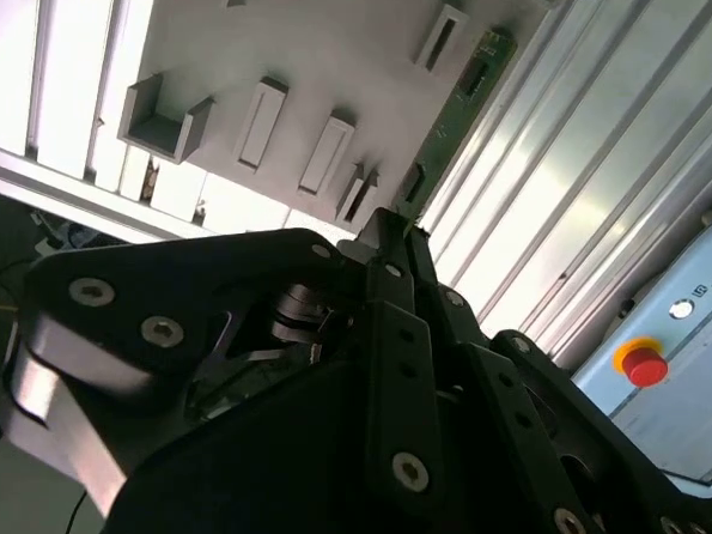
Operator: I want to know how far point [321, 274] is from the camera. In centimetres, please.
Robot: 10.9 cm
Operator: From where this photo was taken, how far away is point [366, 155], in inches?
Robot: 12.5 in
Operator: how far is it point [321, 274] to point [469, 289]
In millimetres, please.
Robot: 292 mm
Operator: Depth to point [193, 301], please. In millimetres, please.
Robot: 80 mm
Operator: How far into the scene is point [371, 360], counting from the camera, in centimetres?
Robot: 8.1 cm
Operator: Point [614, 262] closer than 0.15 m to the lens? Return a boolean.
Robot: false
